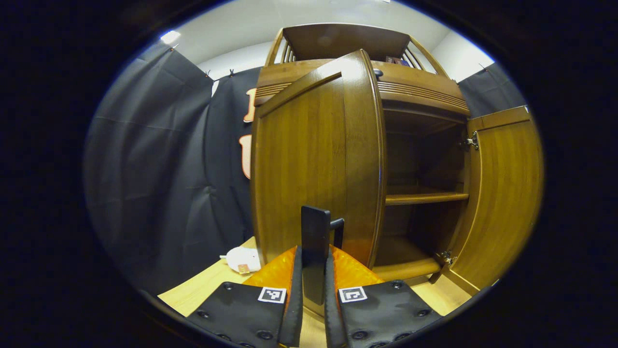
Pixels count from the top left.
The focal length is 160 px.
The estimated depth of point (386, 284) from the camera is 61 millimetres.
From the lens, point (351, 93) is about 138 millimetres away.
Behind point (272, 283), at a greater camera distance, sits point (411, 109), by 195 millimetres.
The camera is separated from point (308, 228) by 117 millimetres.
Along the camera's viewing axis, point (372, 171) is 129 millimetres out.
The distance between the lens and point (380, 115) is 120 millimetres.
